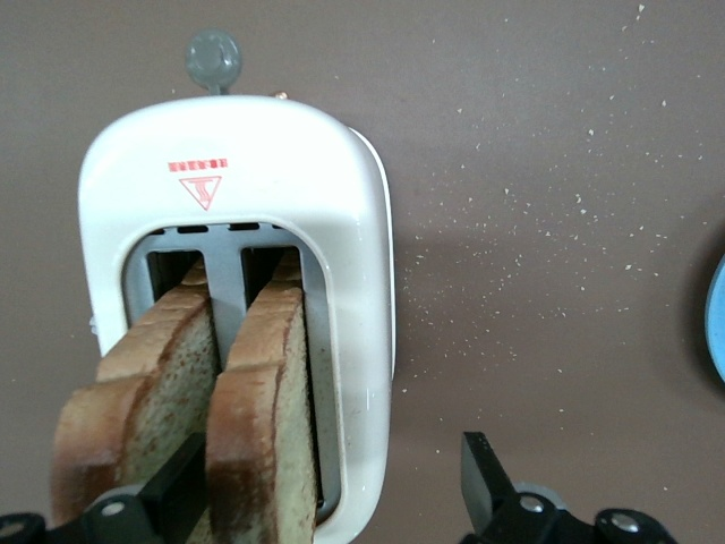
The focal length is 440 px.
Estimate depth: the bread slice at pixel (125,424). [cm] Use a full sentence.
From the lens, the bread slice at pixel (125,424) is about 12.9 cm away.
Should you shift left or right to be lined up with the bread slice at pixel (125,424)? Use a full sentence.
To line up with the bread slice at pixel (125,424), the gripper must shift left.
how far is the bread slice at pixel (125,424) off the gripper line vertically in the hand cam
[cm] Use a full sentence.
To line the gripper up with the bread slice at pixel (125,424) in its own frame, it must move 2.2 cm up.
